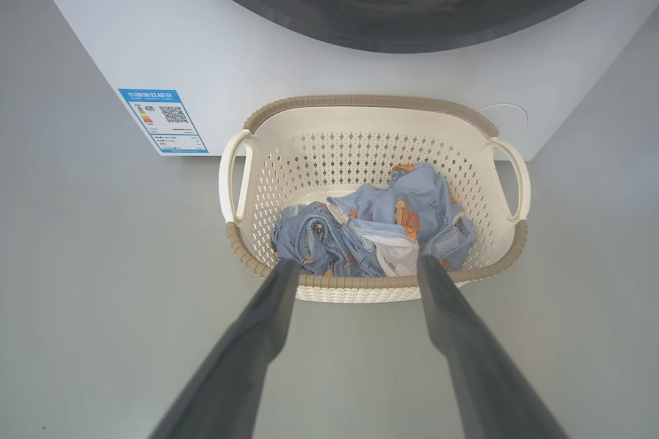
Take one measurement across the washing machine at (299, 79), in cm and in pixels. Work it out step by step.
Physical size ≈ 54.9 cm
Opposite edges: (106, 79), (597, 79)
Size in pixels = 597 - 106 = 491 px
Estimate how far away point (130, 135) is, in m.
0.455
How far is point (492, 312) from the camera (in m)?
0.365
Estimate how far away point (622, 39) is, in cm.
30.2
